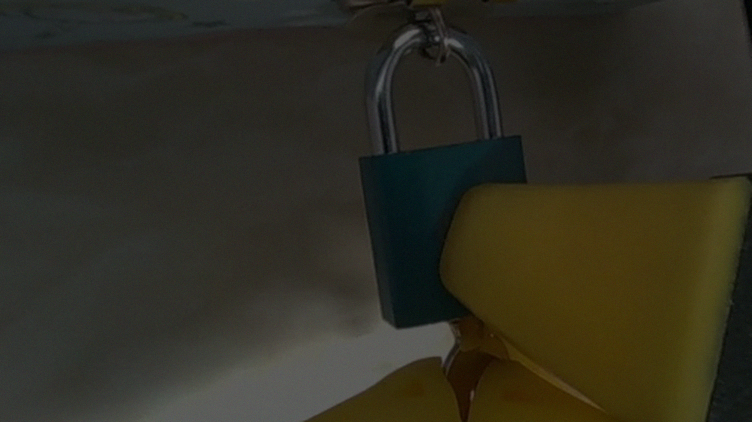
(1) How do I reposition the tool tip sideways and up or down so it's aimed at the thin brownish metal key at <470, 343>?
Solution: right: 0.0 cm, then up: 1.3 cm
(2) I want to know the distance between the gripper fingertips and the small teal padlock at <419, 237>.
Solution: 3.0 cm
